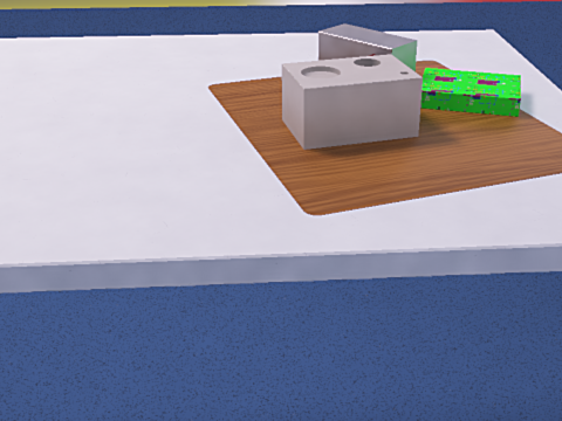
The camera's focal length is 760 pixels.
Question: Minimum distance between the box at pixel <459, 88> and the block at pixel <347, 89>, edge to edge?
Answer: around 0.04 m

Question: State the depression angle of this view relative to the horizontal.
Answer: around 28°

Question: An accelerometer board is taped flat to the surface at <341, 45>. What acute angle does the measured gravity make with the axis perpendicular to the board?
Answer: around 90°

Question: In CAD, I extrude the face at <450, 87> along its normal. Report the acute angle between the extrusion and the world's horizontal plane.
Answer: around 89°

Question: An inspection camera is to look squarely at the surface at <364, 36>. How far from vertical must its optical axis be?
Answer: around 2°

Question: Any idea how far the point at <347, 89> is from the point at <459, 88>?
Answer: around 0.20 m

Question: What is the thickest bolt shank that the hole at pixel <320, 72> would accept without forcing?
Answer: around 0.05 m

